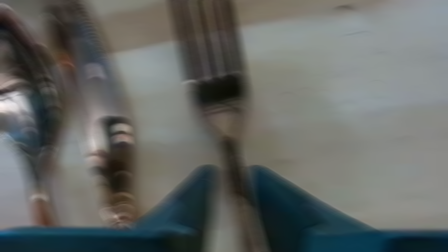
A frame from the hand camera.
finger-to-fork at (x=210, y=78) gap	44 mm
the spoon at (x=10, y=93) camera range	99 mm
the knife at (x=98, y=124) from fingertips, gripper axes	left: 58 mm, then up: 23 mm, then forward: 4 mm
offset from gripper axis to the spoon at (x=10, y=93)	left: 91 mm, then up: 37 mm
